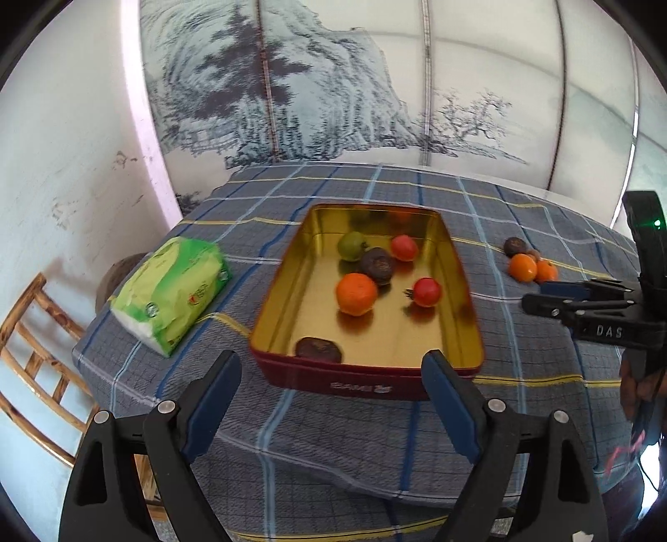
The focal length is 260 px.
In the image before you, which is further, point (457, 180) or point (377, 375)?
point (457, 180)

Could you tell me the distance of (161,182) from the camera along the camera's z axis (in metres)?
0.843

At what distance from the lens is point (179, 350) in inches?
8.87

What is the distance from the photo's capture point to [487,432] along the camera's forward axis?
0.051 meters

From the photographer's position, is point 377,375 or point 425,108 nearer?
point 377,375

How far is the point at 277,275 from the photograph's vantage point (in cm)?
23.4

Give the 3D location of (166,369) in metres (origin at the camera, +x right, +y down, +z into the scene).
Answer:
(-0.168, 0.087, 0.211)

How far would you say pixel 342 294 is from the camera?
0.239m

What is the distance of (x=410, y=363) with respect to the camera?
0.699ft

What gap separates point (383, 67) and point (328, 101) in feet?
0.672

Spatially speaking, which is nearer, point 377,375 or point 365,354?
point 377,375

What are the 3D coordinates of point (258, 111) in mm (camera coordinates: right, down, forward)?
(-236, -552, 666)

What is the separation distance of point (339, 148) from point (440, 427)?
0.799m

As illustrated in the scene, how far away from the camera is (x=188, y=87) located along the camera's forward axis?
58.3cm

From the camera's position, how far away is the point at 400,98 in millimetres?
610

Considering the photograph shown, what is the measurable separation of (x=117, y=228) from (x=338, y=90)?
0.905 m

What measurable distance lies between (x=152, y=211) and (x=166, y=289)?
0.926 metres

